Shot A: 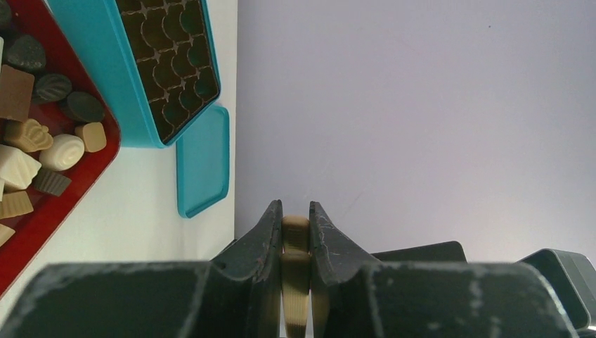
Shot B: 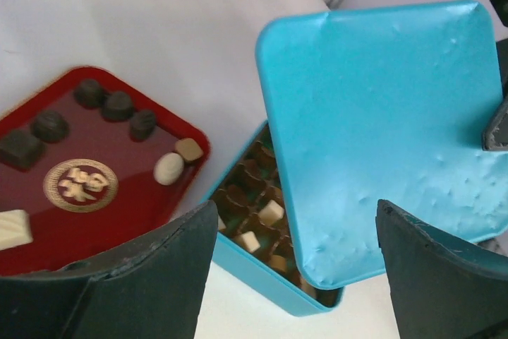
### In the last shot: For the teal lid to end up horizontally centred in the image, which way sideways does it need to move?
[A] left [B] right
[A] left

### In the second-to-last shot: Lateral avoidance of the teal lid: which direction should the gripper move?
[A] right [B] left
[A] right

